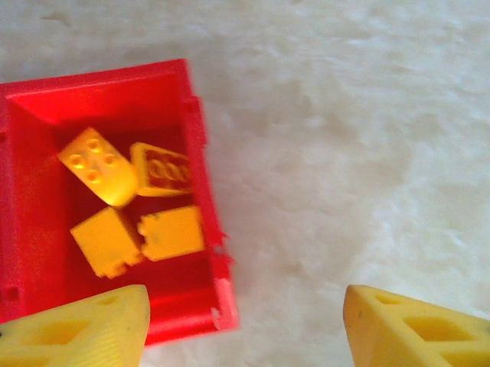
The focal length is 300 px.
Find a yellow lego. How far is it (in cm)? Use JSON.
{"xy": [94, 160], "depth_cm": 21.2}
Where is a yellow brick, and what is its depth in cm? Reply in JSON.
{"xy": [108, 240], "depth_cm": 21.0}
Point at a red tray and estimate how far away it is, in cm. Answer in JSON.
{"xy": [145, 103], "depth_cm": 21.2}
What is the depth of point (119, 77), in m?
0.185
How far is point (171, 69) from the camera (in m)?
0.188
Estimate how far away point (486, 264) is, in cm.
26.0
